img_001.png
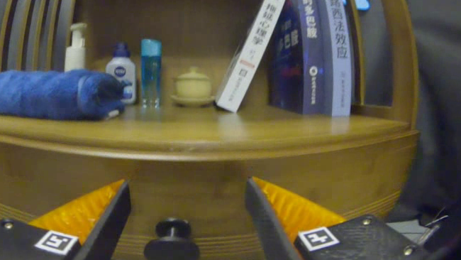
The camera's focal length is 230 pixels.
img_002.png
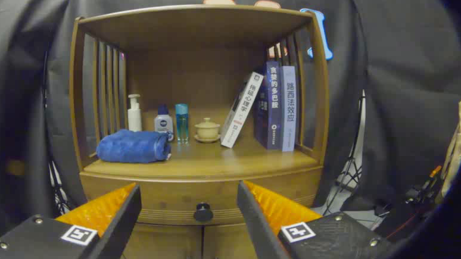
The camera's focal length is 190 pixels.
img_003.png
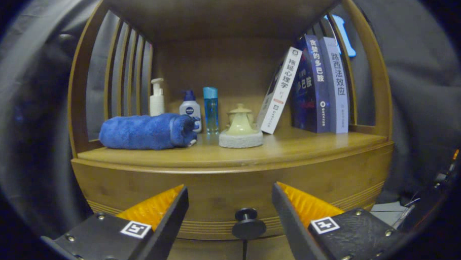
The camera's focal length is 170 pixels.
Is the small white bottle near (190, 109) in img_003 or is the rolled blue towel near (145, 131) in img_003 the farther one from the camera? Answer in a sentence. Of the small white bottle near (190, 109) in img_003 and the rolled blue towel near (145, 131) in img_003, the more distant from the viewpoint is the small white bottle.
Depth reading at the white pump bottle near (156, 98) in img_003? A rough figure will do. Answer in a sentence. The white pump bottle near (156, 98) in img_003 has a depth from the camera of 44 centimeters.
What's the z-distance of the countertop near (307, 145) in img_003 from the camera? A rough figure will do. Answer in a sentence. The distance from the camera to the countertop near (307, 145) in img_003 comes out to 24 centimeters.
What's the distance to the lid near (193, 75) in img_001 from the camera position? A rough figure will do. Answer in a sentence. Relative to the camera, the lid near (193, 75) in img_001 sits at a depth of 39 centimeters.
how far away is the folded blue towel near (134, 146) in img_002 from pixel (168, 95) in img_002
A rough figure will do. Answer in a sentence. A straight line from pixel (168, 95) in img_002 to the folded blue towel near (134, 146) in img_002 would be 32 centimeters long.
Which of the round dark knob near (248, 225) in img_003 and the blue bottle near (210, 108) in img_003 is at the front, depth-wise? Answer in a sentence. Measured from the camera, the closer of the round dark knob near (248, 225) in img_003 and the blue bottle near (210, 108) in img_003 is the round dark knob.
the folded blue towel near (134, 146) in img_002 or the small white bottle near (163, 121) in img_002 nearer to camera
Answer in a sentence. Out of the folded blue towel near (134, 146) in img_002 and the small white bottle near (163, 121) in img_002, closest to the camera is the folded blue towel.
